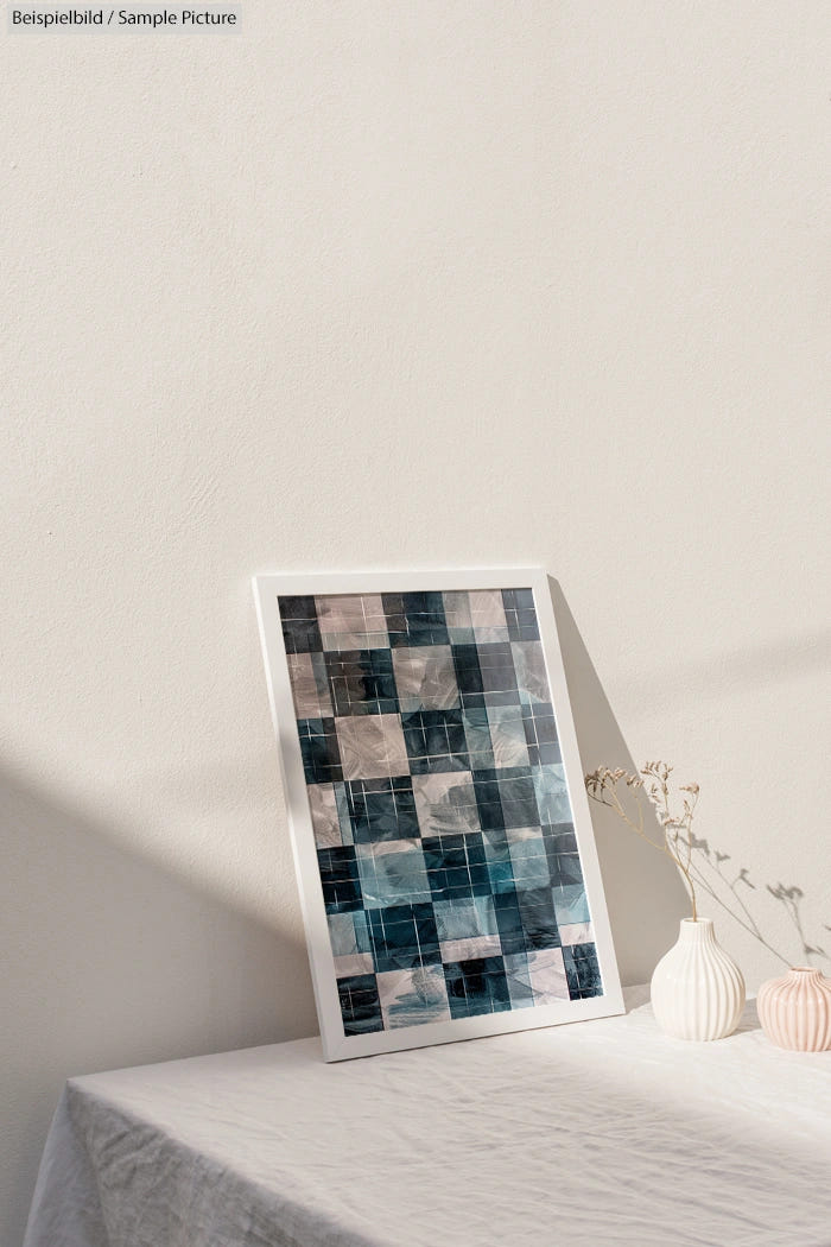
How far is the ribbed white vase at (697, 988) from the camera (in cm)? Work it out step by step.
Endpoints: (699, 919), (699, 1042)
True size ≈ 16.1 cm
Apparent size = 1042 - 919 = 123 px
Focal length ≈ 1190 px
Depth = focal length × true size / apparent size = 1190 × 16.1 / 123 = 155.8 cm
